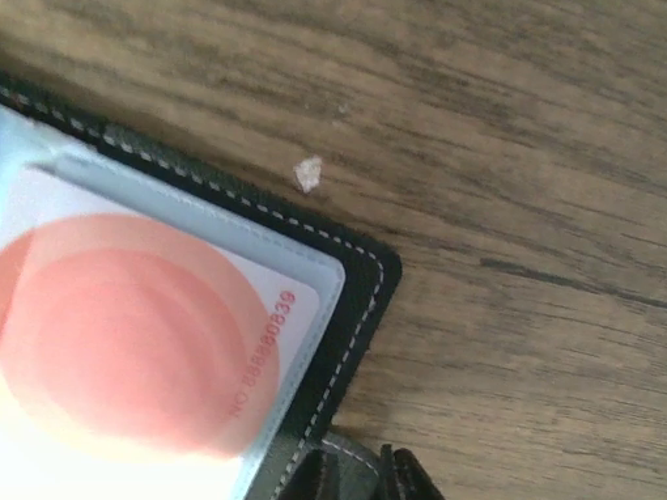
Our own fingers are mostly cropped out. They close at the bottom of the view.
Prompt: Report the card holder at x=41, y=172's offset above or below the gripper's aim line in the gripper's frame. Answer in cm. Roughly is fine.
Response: up 5 cm

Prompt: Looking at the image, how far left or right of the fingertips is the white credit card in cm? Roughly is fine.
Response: left 5 cm

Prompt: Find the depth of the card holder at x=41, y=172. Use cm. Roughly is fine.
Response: about 9 cm

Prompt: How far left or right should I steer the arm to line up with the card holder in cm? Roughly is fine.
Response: left 5 cm

